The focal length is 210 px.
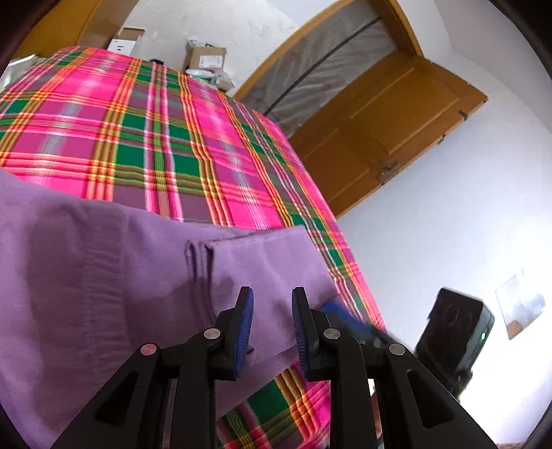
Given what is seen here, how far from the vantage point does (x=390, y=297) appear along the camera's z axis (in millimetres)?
1318

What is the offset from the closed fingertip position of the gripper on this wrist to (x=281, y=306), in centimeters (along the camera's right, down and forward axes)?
(0.6, 3.1, 6.2)

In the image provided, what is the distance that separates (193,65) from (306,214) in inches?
43.26

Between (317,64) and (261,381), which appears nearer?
(261,381)

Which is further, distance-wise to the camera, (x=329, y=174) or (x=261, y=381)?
(x=329, y=174)

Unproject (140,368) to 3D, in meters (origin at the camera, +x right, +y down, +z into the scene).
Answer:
(-0.047, 0.045, 0.052)

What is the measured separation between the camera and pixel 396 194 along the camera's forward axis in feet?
4.537

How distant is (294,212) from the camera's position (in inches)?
14.70

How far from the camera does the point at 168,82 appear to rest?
0.333 m

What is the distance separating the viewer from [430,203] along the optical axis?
46.47 inches

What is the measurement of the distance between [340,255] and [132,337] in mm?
390

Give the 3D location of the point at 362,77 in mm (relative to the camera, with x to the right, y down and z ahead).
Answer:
(825, -1506, 1450)

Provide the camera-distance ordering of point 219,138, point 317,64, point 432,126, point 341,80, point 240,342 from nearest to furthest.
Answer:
point 240,342
point 219,138
point 432,126
point 317,64
point 341,80

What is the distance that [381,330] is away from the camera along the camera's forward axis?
0.194 metres

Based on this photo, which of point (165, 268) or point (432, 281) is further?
point (432, 281)

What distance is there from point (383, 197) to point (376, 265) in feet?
1.719

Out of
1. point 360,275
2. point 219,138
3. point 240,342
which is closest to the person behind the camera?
point 240,342

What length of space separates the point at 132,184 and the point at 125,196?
0.056 feet

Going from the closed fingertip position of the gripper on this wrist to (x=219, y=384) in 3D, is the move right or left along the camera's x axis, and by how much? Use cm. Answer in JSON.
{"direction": "left", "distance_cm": 3.9}

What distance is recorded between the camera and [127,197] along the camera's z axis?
159 millimetres

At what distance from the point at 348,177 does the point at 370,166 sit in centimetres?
18.6

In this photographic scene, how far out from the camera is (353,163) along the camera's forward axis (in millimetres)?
1413

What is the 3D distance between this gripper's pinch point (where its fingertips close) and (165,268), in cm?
8.1

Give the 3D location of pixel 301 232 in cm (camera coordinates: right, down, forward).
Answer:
(3.4, -0.7, 27.4)

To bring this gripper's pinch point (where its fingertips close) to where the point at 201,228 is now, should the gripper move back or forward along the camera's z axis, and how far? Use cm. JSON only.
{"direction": "forward", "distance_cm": 5.1}

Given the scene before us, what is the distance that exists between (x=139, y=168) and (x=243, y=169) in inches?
7.11

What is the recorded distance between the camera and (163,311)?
0.123m
